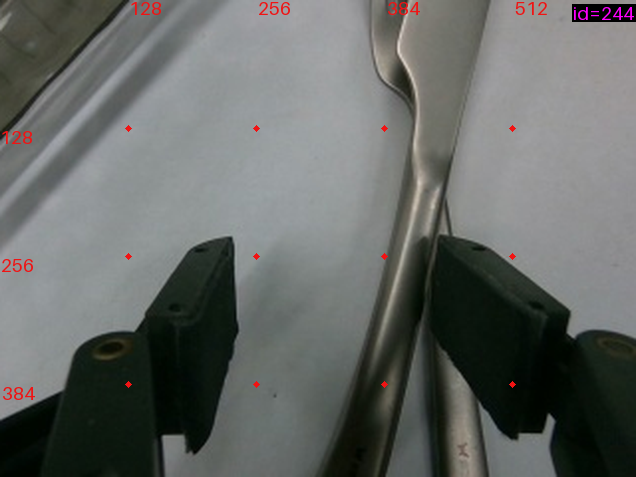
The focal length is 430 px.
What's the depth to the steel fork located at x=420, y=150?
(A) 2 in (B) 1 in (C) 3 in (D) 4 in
(D) 4 in
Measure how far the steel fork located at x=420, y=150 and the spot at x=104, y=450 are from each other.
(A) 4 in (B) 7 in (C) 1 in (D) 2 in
(A) 4 in
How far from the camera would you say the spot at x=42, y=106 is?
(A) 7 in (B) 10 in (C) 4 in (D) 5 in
(D) 5 in
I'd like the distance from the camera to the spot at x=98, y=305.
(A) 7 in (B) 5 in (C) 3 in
(B) 5 in
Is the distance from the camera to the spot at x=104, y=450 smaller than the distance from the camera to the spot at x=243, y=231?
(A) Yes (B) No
(A) Yes
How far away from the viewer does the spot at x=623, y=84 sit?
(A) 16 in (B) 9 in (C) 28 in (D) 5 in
(D) 5 in
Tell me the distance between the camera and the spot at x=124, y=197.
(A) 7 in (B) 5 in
(B) 5 in
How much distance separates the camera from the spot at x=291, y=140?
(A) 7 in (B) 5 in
(B) 5 in
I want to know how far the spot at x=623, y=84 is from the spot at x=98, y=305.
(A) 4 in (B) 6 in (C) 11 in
(B) 6 in
